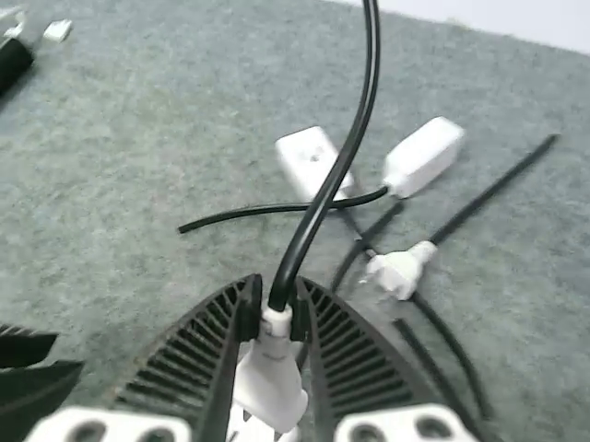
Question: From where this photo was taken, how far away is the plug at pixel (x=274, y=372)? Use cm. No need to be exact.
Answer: about 13 centimetres

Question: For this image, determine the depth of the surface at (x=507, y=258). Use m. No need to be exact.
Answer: about 0.24 metres

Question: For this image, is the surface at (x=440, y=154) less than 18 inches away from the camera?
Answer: yes

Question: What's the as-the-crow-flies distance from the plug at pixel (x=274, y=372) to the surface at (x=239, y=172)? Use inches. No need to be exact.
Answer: about 8 inches

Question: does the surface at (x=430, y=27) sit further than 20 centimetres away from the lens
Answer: yes

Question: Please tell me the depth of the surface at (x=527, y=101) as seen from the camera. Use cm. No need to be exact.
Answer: about 34 centimetres

